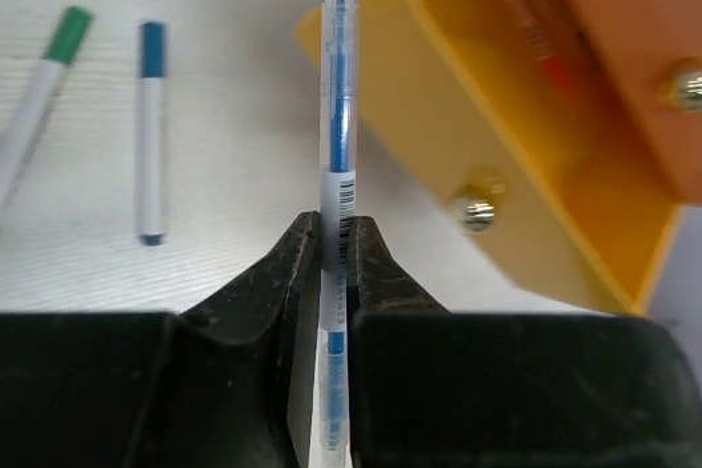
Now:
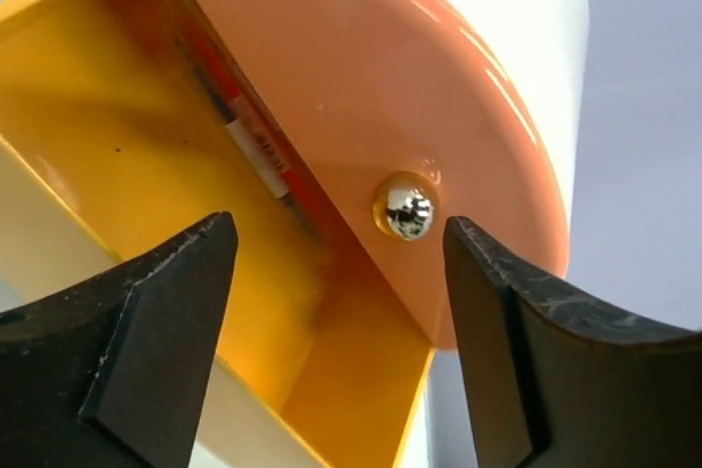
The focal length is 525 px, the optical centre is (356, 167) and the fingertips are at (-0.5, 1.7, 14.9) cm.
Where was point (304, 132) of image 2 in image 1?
[610, 29]
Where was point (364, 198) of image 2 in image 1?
[647, 77]
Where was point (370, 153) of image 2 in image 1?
[666, 43]
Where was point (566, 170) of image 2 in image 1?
out of view
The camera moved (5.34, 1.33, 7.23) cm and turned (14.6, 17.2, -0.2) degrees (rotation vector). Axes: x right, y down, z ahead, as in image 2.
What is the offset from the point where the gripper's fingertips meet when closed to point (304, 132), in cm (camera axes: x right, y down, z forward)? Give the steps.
In image 1: (610, 29)
Lens distortion: small
Without the rotation = (610, 29) rotated by (-14.6, -17.2, 0.2) degrees = (430, 173)
Parallax in x = 430 - 304 = 126 px
Pixels from centre = 430 - 356 = 74 px
Depth = (focal length * move right - pixels from centre * move ahead) / parallax = (525 * 5.34 - 74 * 7.23) / 126 = (2803.5 - 535.02) / 126 = 2268.48 / 126 = 18.0 cm
Right of the camera = (x - centre x) * depth / focal length = (304 - 356) * 18.0 / 525 = -1.8 cm
Down from the camera = (y - centre y) * depth / focal length = (132 - 167) * 18.0 / 525 = -1.2 cm
Offset = (right, down, depth) - fingertips = (-1.8, -1.2, 18.0) - (-0.5, 1.7, 14.9) = (-1.3, -2.9, 3.1) cm
Between the fingers? no
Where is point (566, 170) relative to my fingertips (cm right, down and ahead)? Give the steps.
In image 1: out of view, so can't triangulate
Estimated depth: about 17.8 cm
Right of the camera = (x - centre x) * depth / focal length = (566 - 356) * 17.8 / 525 = 7.1 cm
Down from the camera = (y - centre y) * depth / focal length = (170 - 167) * 17.8 / 525 = 0.1 cm
Offset = (right, down, depth) - fingertips = (7.1, 0.1, 17.8) - (-0.5, 1.7, 14.9) = (7.6, -1.6, 2.9) cm
Between the fingers? no
